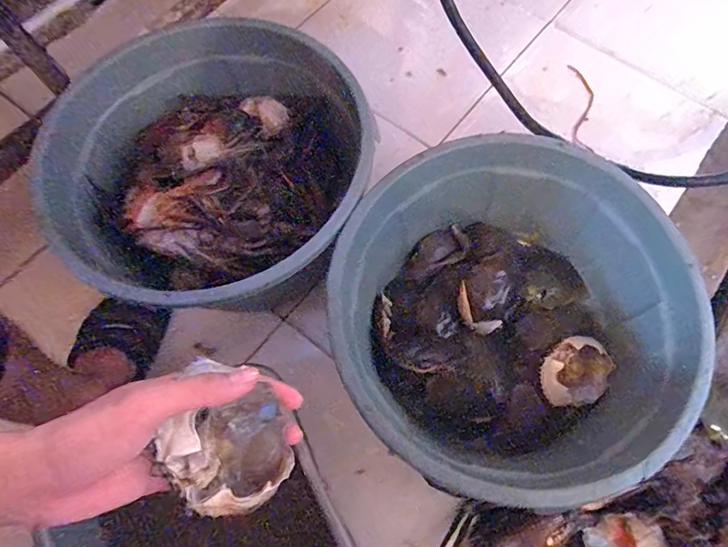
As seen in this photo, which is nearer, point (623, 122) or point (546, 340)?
point (546, 340)

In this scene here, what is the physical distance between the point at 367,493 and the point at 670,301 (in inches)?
18.16

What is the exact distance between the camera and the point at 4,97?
0.965m

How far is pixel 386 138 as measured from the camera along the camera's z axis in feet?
2.757

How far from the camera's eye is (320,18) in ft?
3.049

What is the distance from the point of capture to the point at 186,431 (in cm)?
28.0

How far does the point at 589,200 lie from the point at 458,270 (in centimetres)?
21.2

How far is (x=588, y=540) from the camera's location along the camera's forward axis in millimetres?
535

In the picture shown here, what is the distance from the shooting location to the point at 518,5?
36.16 inches

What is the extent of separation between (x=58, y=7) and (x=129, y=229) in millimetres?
628

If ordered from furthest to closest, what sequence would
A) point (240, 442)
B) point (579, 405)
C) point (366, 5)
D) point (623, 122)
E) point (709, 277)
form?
point (366, 5) > point (623, 122) > point (709, 277) > point (579, 405) > point (240, 442)

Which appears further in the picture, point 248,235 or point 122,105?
point 122,105

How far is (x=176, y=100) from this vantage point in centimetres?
75.4

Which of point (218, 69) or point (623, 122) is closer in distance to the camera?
point (218, 69)

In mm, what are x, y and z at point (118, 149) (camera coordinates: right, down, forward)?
(-350, -179, 701)

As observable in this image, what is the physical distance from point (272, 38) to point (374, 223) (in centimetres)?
32.7

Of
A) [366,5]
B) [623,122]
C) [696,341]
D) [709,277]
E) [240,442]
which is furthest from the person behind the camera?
[366,5]

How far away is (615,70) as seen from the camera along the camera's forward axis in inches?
33.38

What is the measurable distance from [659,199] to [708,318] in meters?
0.330

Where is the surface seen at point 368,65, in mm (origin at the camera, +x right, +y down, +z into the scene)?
(11, -399, 888)

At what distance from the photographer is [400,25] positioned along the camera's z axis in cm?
92.2

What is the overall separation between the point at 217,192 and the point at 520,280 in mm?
449

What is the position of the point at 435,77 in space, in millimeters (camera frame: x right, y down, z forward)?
(143, -382, 892)
